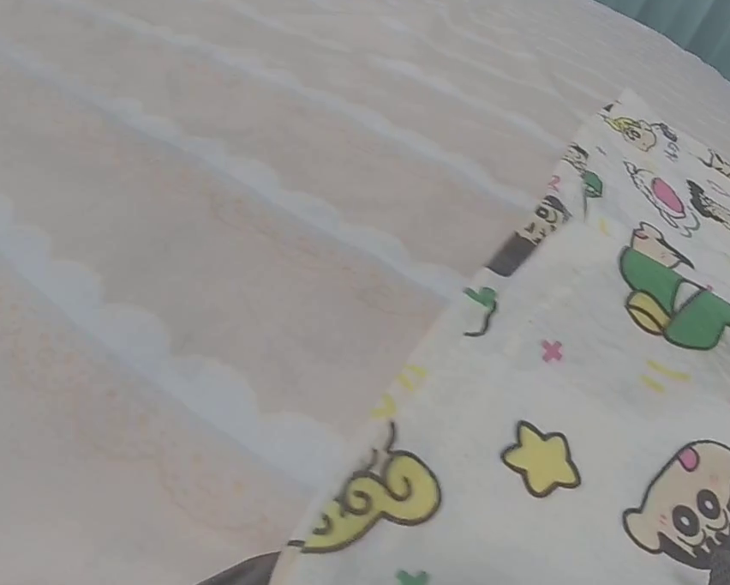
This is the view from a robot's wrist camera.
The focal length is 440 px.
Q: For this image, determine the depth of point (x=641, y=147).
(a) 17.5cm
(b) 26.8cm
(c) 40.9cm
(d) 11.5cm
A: b
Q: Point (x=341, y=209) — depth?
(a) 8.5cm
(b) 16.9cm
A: b
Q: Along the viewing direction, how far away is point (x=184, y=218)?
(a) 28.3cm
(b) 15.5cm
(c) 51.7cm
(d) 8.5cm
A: b
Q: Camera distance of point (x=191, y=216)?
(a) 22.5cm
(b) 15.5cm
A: b
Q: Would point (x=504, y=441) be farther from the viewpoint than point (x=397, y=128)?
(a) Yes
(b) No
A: b
